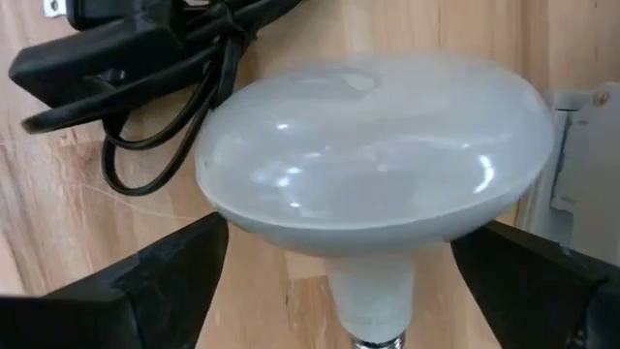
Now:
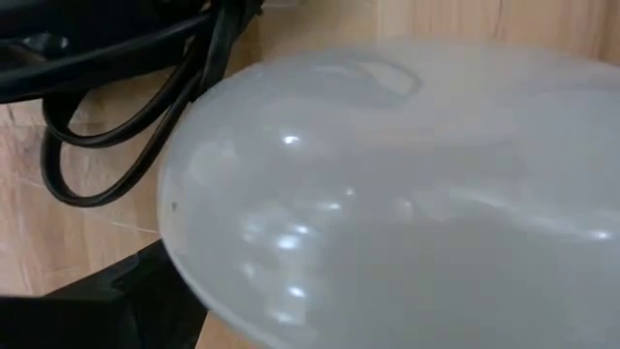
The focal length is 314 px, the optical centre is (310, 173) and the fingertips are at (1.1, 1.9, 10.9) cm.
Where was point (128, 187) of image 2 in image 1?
[170, 177]
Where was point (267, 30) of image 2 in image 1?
[262, 52]
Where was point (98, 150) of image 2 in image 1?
[142, 153]
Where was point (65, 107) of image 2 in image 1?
[117, 122]
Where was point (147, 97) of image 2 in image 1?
[177, 109]
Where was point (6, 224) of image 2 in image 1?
[72, 222]
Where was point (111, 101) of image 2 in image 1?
[148, 118]
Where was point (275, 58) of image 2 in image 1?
[269, 72]
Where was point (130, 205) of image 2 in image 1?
[167, 198]
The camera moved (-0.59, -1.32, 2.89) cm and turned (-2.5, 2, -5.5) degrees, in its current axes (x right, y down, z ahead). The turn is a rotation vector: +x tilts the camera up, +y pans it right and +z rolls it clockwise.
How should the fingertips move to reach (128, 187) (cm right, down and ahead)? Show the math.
Match in image 1: (170, 177)
Lens distortion: small
With the camera's turn undone = (170, 177) rotated by (2.5, -2, 5.5) degrees = (157, 149)
Parallax in y = 149 - 187 = -38 px
Pixels from centre = 149 - 173 = -24 px
Depth = (focal length * move down - pixels from centre * move ahead) / parallax = (314 * (-1.32) - (-24) * 2.89) / (-38) = (-414.48 - (-69.36)) / (-38) = -345.12 / (-38) = 9.1 cm
Right of the camera = (x - centre x) * depth / focal length = (128 - 310) * 9.1 / 314 = -5.3 cm
Down from the camera = (y - centre y) * depth / focal length = (187 - 173) * 9.1 / 314 = 0.4 cm
Offset = (right, down, depth) - fingertips = (-5.3, 0.4, 9.1) - (1.1, 1.9, 10.9) = (-6.4, -1.5, -1.8) cm
Between the fingers? no
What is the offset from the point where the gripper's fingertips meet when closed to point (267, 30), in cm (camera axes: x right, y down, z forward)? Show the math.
Match in image 1: (262, 52)
Lens distortion: small
With the camera's turn undone = (262, 52) rotated by (2.5, -2, 5.5) degrees = (263, 31)
Parallax in x = 263 - 267 = -4 px, too small to triangulate
Depth ~ 10.2 cm
Right of the camera = (x - centre x) * depth / focal length = (267 - 310) * 10.2 / 314 = -1.4 cm
Down from the camera = (y - centre y) * depth / focal length = (30 - 173) * 10.2 / 314 = -4.6 cm
Offset = (right, down, depth) - fingertips = (-1.4, -4.6, 10.2) - (1.1, 1.9, 10.9) = (-2.5, -6.5, -0.7) cm
Between the fingers? no
